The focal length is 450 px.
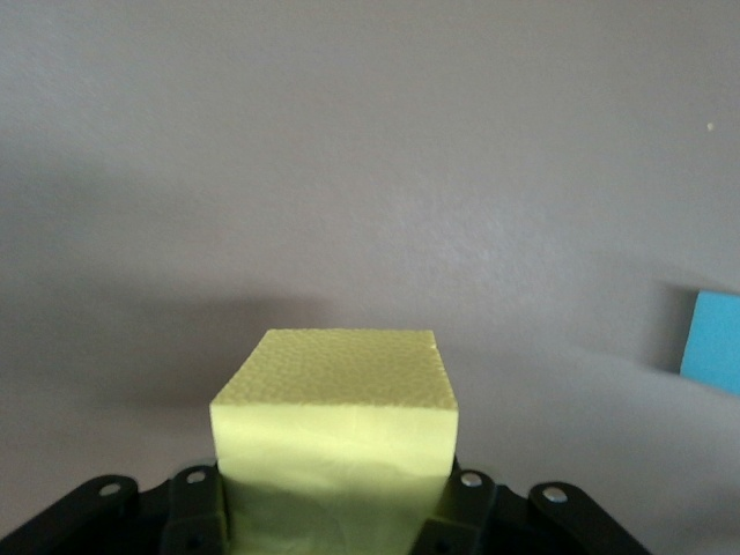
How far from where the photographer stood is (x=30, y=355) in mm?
211

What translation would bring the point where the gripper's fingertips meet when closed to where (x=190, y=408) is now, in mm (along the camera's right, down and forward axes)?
(-85, 3, 67)

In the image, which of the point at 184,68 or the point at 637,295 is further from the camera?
the point at 637,295

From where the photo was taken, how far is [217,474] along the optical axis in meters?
0.116

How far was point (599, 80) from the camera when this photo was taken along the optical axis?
256 mm

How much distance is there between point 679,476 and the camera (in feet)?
1.026

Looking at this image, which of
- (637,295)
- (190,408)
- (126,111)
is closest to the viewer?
(126,111)

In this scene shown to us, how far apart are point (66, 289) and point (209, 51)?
0.432 feet

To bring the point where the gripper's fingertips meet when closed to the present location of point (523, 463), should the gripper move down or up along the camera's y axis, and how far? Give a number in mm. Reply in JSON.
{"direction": "down", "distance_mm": 52}

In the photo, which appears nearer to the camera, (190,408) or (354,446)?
(354,446)

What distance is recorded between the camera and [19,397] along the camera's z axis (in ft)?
0.698

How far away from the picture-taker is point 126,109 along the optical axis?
0.206 meters

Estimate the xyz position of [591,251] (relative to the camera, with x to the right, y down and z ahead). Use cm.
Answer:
(13.2, -1.9, 27.1)

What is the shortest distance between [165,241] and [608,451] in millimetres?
300

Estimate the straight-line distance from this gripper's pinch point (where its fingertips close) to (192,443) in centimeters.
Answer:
11.2

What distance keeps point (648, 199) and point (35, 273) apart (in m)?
0.337

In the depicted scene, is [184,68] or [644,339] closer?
[184,68]

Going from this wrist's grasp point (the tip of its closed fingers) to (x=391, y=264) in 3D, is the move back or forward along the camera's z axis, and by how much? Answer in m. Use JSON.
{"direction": "forward", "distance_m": 0.080}

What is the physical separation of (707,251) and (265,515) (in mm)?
313

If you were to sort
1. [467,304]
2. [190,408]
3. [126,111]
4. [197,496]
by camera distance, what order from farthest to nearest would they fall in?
[467,304] > [190,408] > [126,111] > [197,496]

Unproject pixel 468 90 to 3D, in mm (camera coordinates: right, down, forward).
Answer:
(51, -103, 240)

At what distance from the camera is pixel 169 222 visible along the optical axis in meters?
0.217

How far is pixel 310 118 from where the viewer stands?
0.224m

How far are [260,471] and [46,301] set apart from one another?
165mm

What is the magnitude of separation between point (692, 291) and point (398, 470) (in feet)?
0.905

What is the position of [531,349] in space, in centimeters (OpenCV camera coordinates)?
(9.6, 4.1, 27.2)

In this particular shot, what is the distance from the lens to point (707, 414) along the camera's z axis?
31.0 cm
